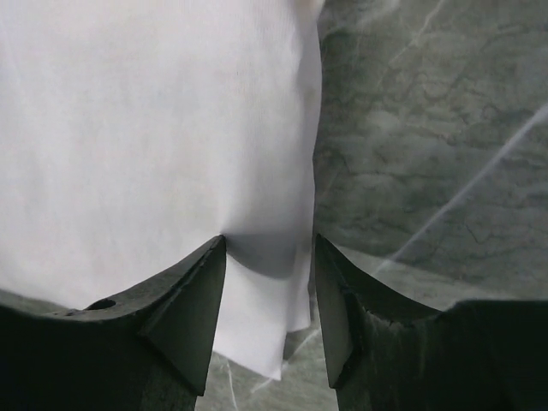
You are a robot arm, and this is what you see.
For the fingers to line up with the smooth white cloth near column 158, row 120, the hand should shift 4 cm to the left.
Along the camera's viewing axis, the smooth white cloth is 13 cm out.
